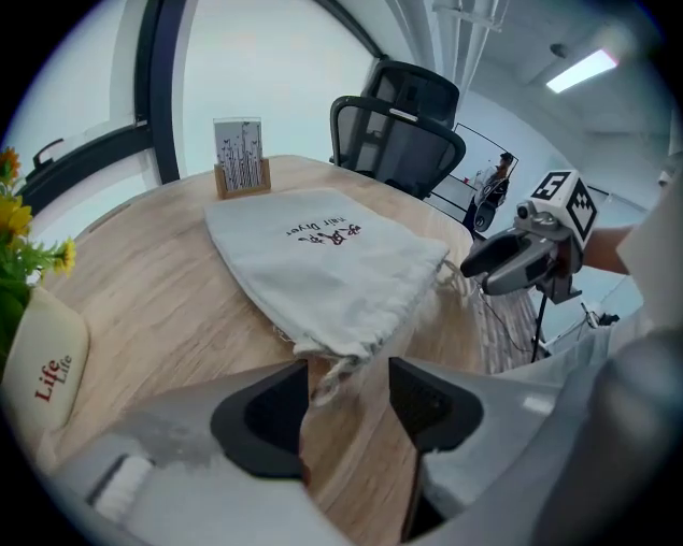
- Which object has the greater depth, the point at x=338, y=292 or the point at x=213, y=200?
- The point at x=213, y=200.
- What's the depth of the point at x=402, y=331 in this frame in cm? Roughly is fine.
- 15 cm.
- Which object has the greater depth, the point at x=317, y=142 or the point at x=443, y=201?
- The point at x=443, y=201.
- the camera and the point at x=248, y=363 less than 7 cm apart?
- Nope.
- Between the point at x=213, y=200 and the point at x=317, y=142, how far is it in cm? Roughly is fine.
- 121 cm.
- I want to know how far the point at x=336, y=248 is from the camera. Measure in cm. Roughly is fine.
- 19 cm.
